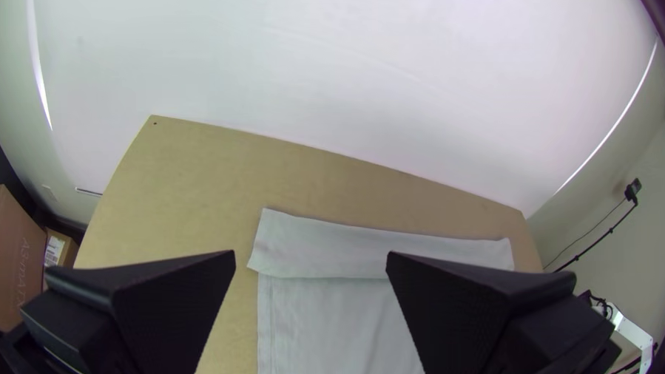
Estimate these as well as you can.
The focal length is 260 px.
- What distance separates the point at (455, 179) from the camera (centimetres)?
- I'd estimate 68.7 cm.
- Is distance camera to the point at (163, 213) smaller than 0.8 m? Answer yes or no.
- Yes
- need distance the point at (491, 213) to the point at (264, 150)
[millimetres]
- approx 680 mm
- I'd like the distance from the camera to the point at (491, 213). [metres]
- I'd estimate 0.687 m.
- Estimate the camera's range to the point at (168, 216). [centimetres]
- Depth: 32.3 cm.
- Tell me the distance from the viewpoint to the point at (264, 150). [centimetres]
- 48.1 cm.
